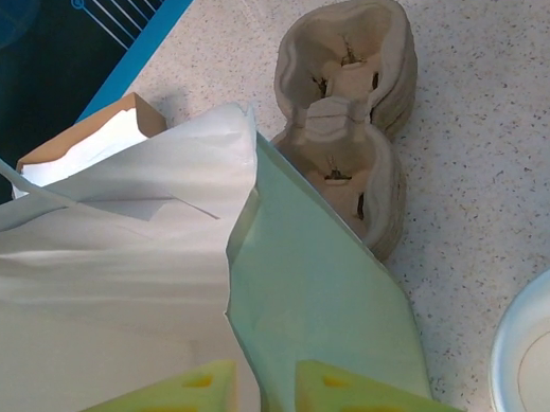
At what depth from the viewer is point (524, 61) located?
14.30 inches

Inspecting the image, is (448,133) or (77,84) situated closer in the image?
(448,133)

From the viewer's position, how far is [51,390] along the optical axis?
0.794ft

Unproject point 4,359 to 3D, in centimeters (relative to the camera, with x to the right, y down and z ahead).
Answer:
(-15.4, 8.8, 22.5)

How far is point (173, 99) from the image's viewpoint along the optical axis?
21.46 inches

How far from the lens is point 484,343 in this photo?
0.968 feet

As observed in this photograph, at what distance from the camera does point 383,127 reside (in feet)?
1.046

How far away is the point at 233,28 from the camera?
54.6 centimetres

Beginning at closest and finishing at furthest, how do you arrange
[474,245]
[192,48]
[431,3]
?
[474,245], [431,3], [192,48]

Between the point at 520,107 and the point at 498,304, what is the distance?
165mm

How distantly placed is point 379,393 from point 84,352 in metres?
0.255

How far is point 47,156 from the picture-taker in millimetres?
546

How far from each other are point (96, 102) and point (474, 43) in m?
0.524

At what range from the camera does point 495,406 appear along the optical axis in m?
0.133

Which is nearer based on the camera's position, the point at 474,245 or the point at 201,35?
the point at 474,245

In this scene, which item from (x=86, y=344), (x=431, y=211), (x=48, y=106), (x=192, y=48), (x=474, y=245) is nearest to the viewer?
(x=86, y=344)

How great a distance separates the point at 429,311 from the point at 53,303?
267 mm

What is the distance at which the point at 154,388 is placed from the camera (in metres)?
0.073

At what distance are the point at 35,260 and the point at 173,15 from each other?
0.545m

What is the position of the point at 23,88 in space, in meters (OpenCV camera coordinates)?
(-0.351, -0.165, 0.570)

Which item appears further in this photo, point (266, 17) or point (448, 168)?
point (266, 17)

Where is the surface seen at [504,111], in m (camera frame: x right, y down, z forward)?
(0.191, -0.078, 0.354)

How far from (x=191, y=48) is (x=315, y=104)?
32.1 centimetres
